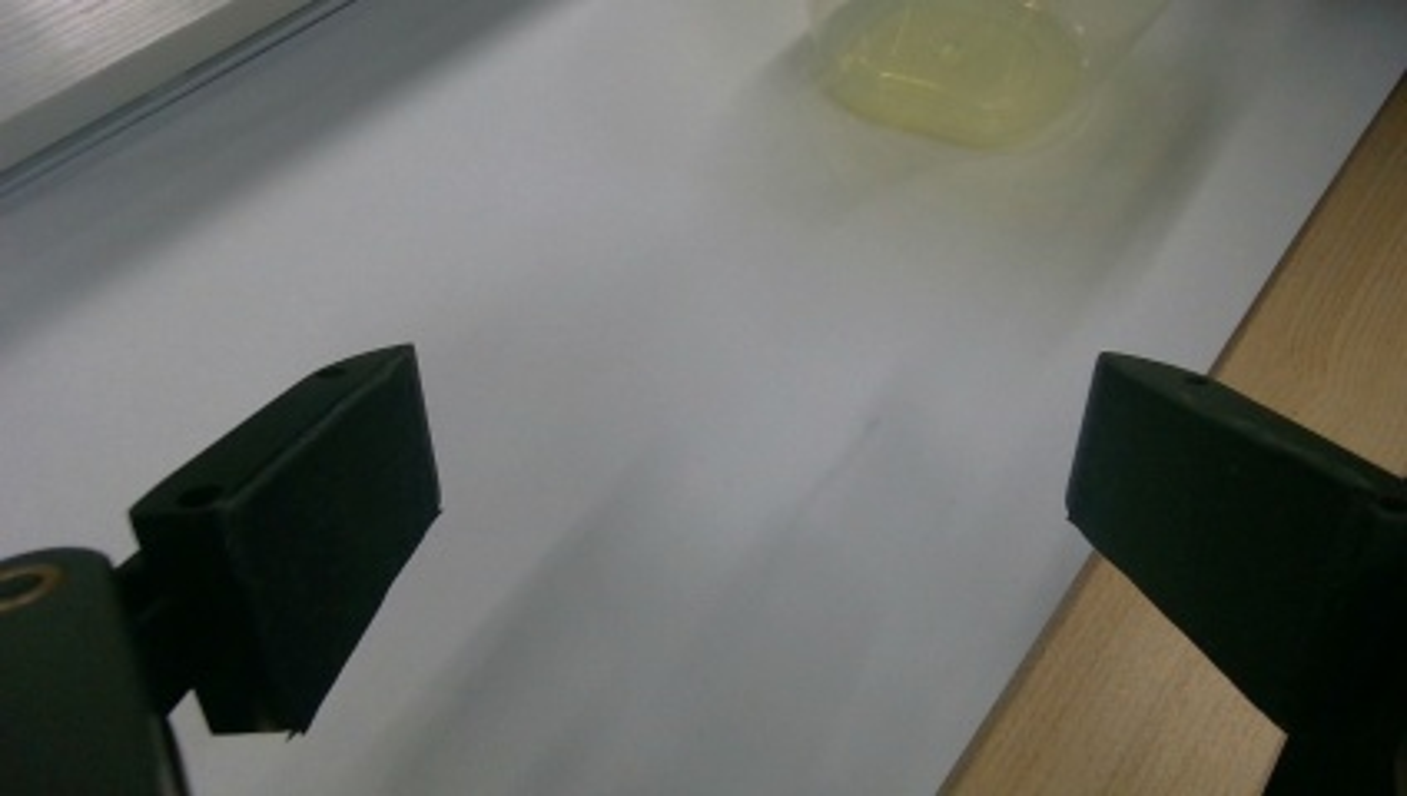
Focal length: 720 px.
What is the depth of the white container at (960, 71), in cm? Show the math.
Real size ≈ 7.7 cm
Edges: (821, 74), (1103, 74)
Apparent size = 1103 - 821 = 282 px
Depth = focal length * real size / apparent size = 720 * 7.7 / 282 = 19.7 cm
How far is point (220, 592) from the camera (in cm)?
6.1
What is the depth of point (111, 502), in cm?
13.5
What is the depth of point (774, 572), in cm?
12.8
